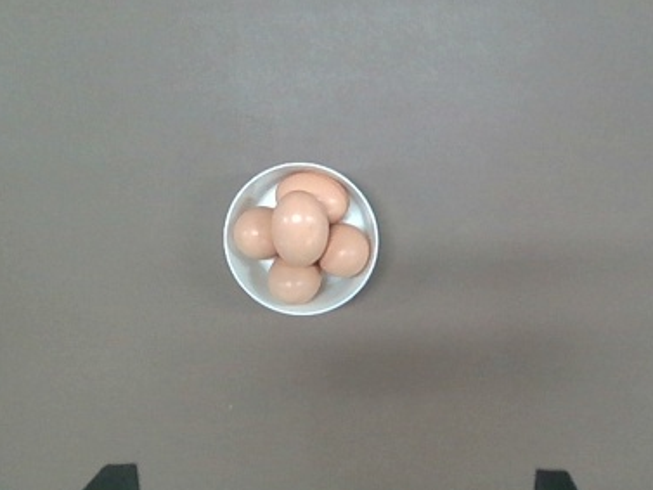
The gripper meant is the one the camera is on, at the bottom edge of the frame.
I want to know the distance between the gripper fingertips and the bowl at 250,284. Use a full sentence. The bowl at 250,284 lies roughly 0.381 m from the fingertips.
